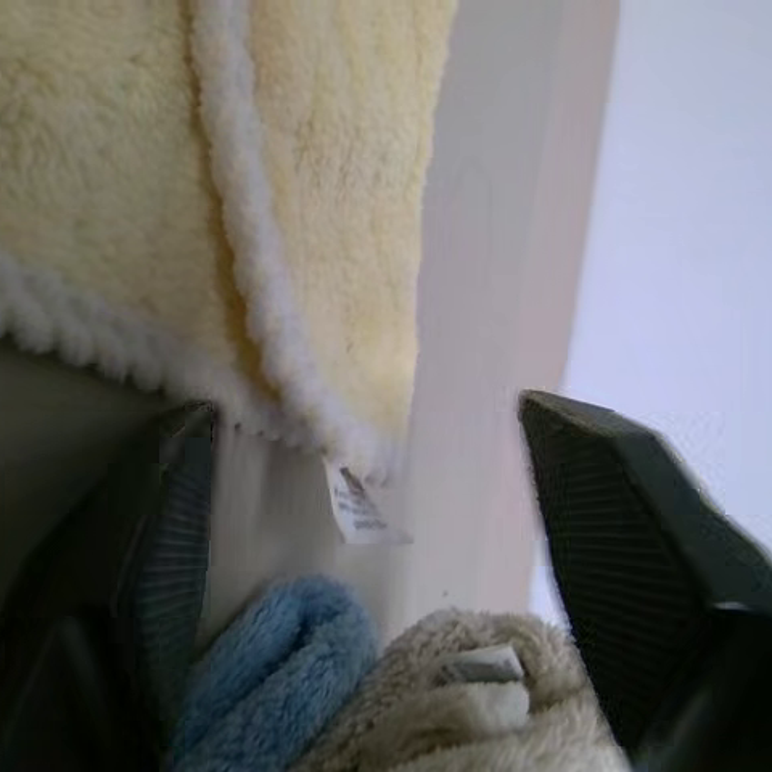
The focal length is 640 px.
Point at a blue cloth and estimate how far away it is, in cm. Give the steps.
Position in the image: (274, 660)
Edge pixels: (214, 643), (318, 734)
Size in pixels = √((318 - 214)² + (734 - 643)²) = 138 px
True size ≈ 2.0 cm
Distance = focal length · true size / size in pixels = 640 · 2.0 / 138 = 9.3 cm
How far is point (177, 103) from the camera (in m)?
0.084
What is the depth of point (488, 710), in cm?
9.0
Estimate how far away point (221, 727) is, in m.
0.088
